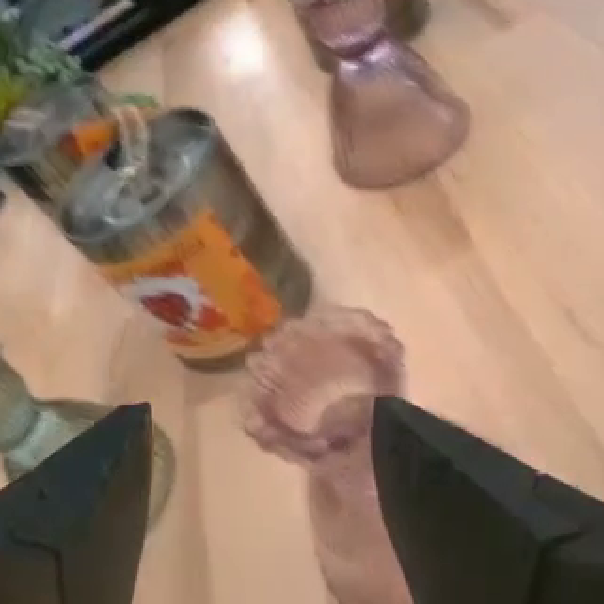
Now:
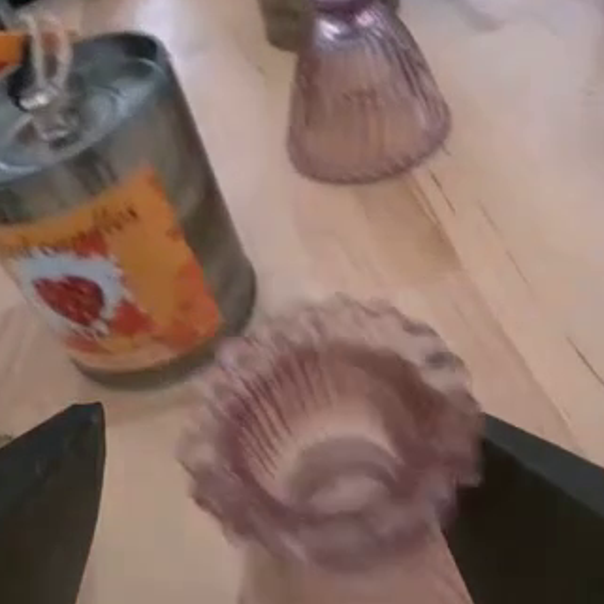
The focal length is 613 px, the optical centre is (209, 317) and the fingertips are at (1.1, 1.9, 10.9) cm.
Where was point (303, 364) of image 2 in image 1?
[314, 347]
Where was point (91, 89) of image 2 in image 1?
[165, 152]
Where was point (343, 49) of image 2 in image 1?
[362, 82]
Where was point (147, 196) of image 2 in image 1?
[210, 229]
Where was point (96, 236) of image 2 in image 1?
[177, 262]
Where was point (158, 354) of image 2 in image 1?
[236, 341]
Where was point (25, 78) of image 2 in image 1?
[117, 151]
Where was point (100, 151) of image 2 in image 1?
[174, 203]
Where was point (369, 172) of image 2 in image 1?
[400, 176]
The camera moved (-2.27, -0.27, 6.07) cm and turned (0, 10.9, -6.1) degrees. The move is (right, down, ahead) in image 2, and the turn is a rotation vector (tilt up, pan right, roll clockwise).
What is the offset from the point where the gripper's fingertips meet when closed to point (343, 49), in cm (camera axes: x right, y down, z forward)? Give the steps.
Match in image 1: (362, 82)
Lens distortion: small
Corrected for the turn = (362, 82) rotated by (0, -10.9, 6.1) degrees = (266, 100)
Shift in x = 266 − 343 = -77 px
Pixels from centre = 266 − 209 = 57 px
Depth = (focal length × move right − pixels from centre × move ahead) / shift = (613 × (-2.27) − 57 × 6.07) / (-77) = (-1391.51 − 345.99) / (-77) = -1737.5 / (-77) = 22.6 cm
Right of the camera = (x − centre x) × depth / focal length = (343 − 209) × 22.6 / 613 = 4.9 cm
Down from the camera = (y − centre y) × depth / focal length = (49 − 317) × 22.6 / 613 = -9.9 cm
Offset = (right, down, depth) − fingertips = (4.9, -9.9, 22.6) − (1.1, 1.9, 10.9) = (3.8, -11.8, 11.7) cm
Is that point where the fingertips would close? no
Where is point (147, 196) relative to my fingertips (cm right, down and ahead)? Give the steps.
Match in image 1: (210, 229)
Lens distortion: small
Corrected for the turn = (210, 229) rotated by (0, -10.9, 6.1) degrees = (102, 222)
Shift in x = 102 − 147 = -45 px
Pixels from centre = 102 − 209 = -107 px
Depth = (focal length × move right − pixels from centre × move ahead) / shift = (613 × (-2.27) − (-107) × 6.07) / (-45) = (-1391.51 − (-649.49)) / (-45) = -742.02 / (-45) = 16.5 cm
Right of the camera = (x − centre x) × depth / focal length = (147 − 209) × 16.5 / 613 = -1.7 cm
Down from the camera = (y − centre y) × depth / focal length = (196 − 317) × 16.5 / 613 = -3.3 cm
Offset = (right, down, depth) − fingertips = (-1.7, -3.3, 16.5) − (1.1, 1.9, 10.9) = (-2.8, -5.2, 5.6) cm
Is that point where the fingertips would close? no
